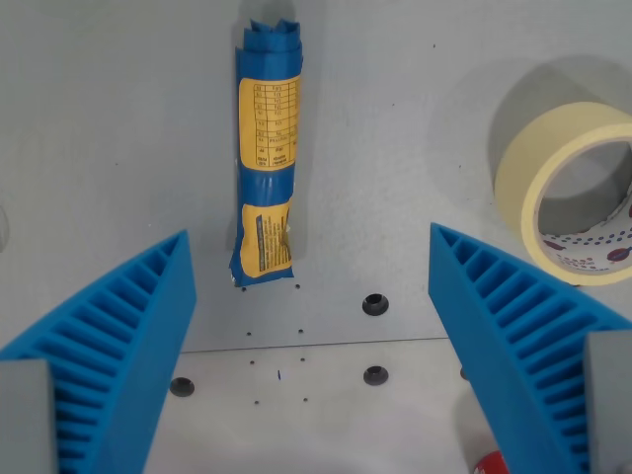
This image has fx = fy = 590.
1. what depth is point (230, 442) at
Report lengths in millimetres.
462 mm.
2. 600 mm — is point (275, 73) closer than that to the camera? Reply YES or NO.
YES.
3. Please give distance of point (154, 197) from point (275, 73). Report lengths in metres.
0.118 m.
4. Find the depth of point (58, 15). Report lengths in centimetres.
32.1 cm.
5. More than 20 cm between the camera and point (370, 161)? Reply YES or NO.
YES.
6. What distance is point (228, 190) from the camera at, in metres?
0.369 m.
